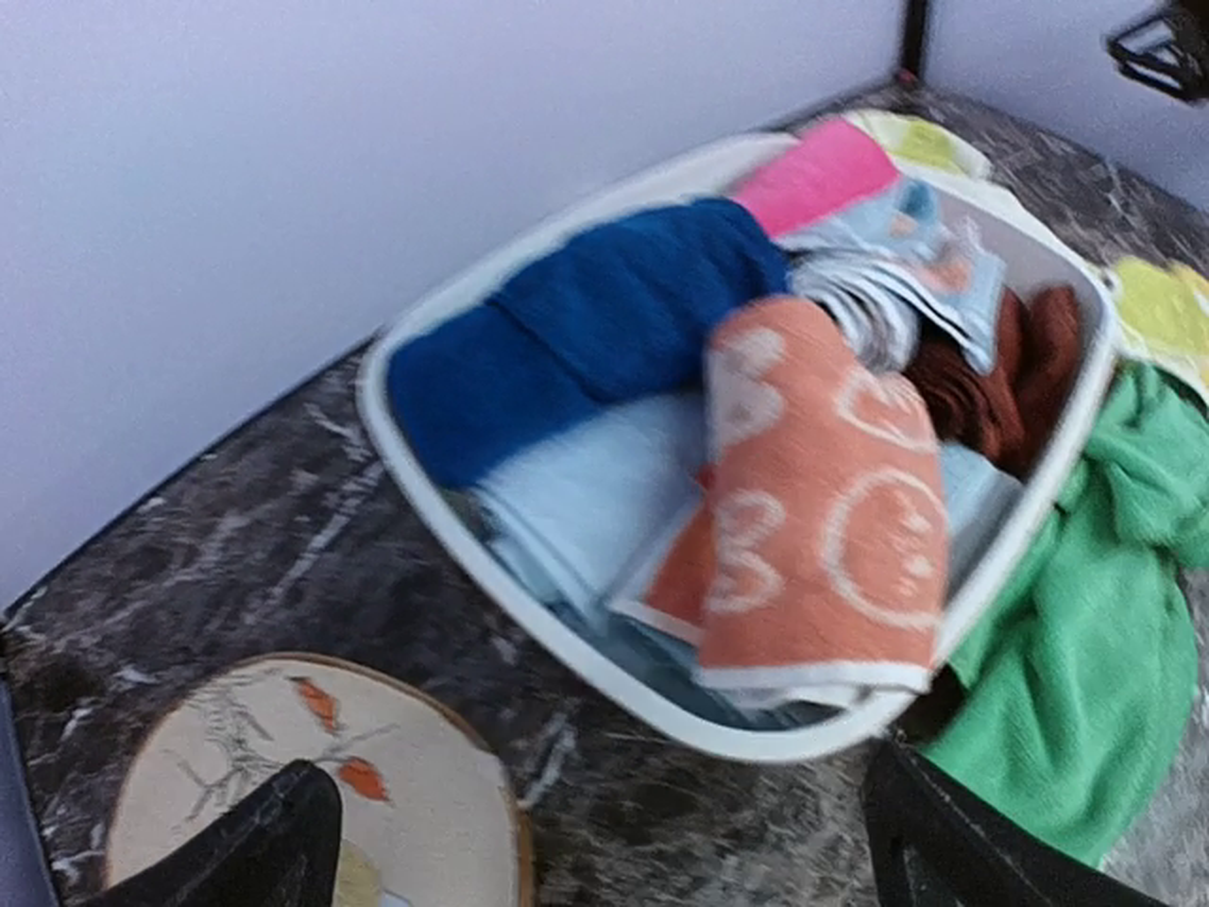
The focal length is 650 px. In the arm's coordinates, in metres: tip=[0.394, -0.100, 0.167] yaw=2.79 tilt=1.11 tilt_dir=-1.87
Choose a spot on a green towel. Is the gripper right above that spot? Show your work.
Green towel: at (1077, 671)
Going straight down, the gripper lands at: (643, 860)
Error right in the picture ≈ 0.185 m
Error up in the picture ≈ 0.043 m
Picture right, in the arm's axes = (cos(yaw), sin(yaw)) = (cos(2.79), sin(2.79)) = (-0.939, 0.344)
Picture up, in the arm's axes = (-sin(yaw), cos(yaw)) = (-0.344, -0.939)
Move = error right * picture right + error up * picture up = 0.185 * (-0.939, 0.344) + 0.043 * (-0.344, -0.939) = (-0.189, 0.023) m
New position = tip + move = (0.394, -0.100) + (-0.189, 0.023) = (0.205, -0.077) m
Length of the move = sqrt((-0.189)^2 + 0.023^2) = 0.190 m
Lined up (within 0.02 m)? 0.190 >= 0.02, so no
